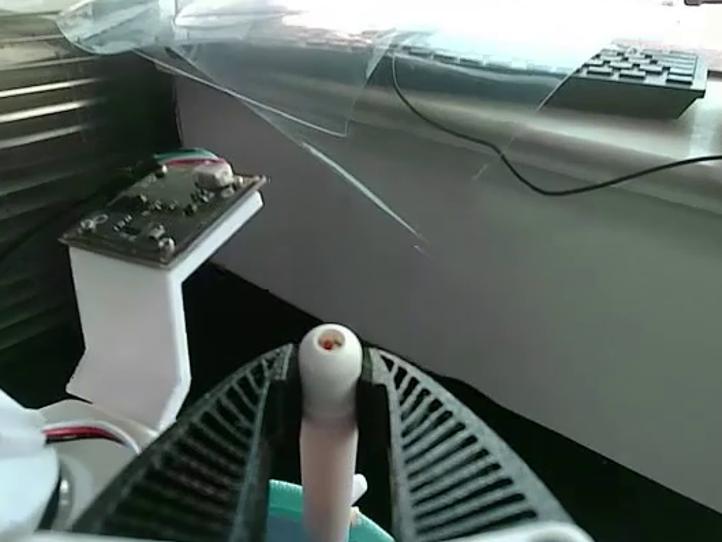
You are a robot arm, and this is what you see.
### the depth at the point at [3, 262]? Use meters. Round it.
Estimated at 0.54 m.

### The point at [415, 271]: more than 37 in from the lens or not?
no

